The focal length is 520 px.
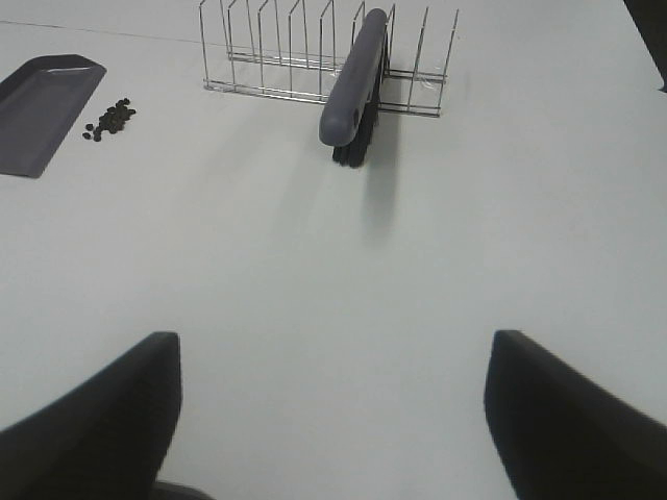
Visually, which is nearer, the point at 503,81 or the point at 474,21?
the point at 503,81

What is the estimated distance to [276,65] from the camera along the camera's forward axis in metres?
0.704

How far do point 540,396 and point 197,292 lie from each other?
382 mm

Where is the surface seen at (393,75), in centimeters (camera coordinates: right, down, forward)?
(7.9, -20.8, 69.3)

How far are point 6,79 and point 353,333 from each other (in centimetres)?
53.3

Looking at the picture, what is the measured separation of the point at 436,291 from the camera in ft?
1.474

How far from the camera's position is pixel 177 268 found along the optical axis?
0.461 m

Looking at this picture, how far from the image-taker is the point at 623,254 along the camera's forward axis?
48.2 cm

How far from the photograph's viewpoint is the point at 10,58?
69.3 centimetres

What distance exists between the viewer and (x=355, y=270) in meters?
0.463

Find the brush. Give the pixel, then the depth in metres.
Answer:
(354,78), 0.460 metres

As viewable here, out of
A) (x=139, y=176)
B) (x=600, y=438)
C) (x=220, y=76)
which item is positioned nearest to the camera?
(x=600, y=438)

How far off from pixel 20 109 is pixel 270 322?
41.9 centimetres

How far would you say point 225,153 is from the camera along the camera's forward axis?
0.572 meters

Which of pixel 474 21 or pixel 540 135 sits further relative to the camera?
pixel 474 21

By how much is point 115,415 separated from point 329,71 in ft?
2.173

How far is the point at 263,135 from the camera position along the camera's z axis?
23.49 inches

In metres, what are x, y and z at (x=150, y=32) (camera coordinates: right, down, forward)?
(-0.261, -0.284, 0.750)

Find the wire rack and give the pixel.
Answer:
(314, 53)
